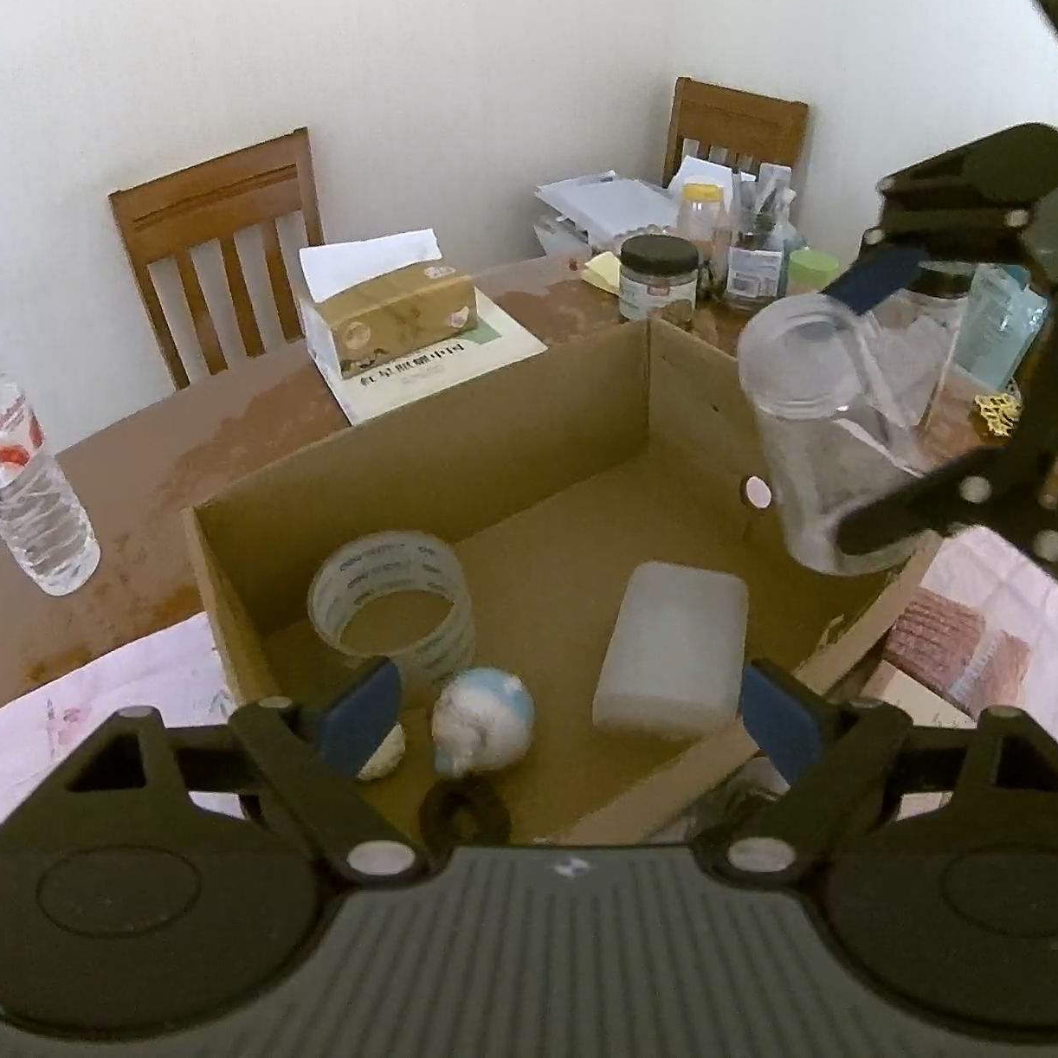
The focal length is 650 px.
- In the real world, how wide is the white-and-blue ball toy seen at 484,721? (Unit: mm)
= 46
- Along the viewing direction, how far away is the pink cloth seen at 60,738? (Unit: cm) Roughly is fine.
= 27
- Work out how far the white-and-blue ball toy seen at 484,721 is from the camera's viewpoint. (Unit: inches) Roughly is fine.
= 10
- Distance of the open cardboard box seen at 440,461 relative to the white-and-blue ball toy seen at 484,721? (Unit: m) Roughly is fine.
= 0.15
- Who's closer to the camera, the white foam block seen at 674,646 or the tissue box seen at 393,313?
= white foam block
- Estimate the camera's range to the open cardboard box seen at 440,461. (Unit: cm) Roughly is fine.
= 35
